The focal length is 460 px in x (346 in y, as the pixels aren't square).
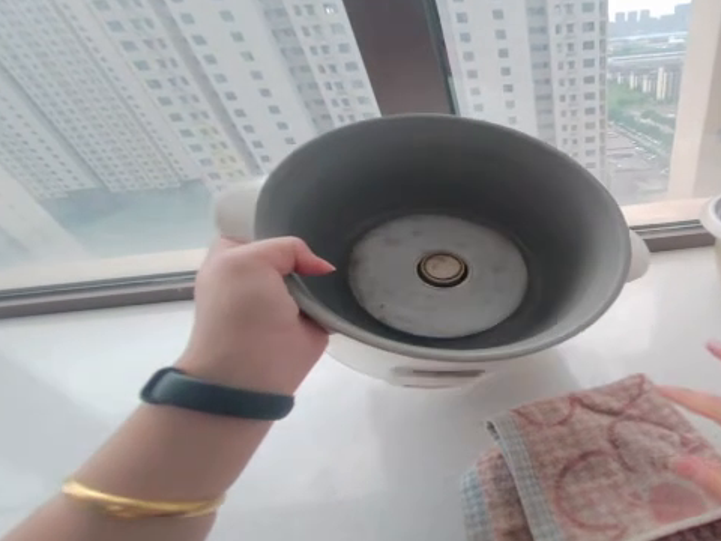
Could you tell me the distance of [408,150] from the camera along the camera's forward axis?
332mm

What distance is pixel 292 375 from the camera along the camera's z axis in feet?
0.85

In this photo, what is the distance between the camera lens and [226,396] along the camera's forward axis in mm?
247

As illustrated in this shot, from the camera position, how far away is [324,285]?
37.9 centimetres

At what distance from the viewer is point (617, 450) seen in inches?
11.02

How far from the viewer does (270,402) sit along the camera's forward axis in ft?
0.84

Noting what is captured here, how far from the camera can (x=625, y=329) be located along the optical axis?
0.62m

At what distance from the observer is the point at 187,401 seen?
9.61 inches

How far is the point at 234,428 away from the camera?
25.5 centimetres
